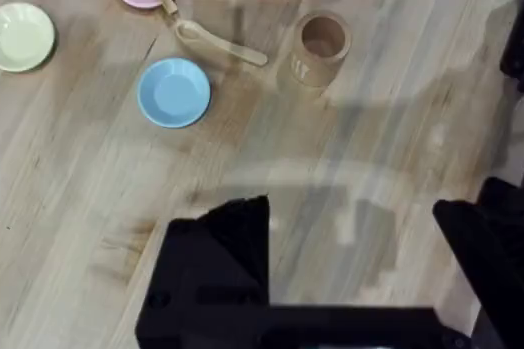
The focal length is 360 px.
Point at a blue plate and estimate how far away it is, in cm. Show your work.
Pixel: (174, 88)
Endpoints: (138, 93), (209, 93)
Size in pixels = 209 − 138 = 71 px
Physical size ≈ 7.7 cm
Distance from the camera = focal length × physical size / size in pixels = 360 × 7.7 / 71 = 39.0 cm
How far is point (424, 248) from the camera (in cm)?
40.1
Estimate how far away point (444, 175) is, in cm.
41.1
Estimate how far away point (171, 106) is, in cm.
40.4
